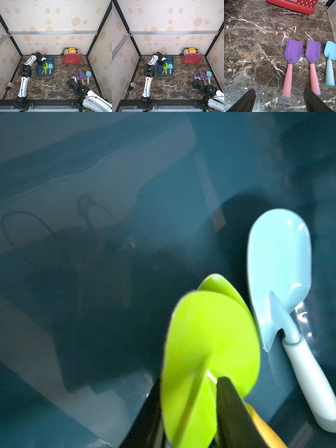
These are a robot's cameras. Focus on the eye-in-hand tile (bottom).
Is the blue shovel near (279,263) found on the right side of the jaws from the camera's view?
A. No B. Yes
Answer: B
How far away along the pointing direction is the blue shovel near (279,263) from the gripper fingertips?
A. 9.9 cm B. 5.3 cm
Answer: B
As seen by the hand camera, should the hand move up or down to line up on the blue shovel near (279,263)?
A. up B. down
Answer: A
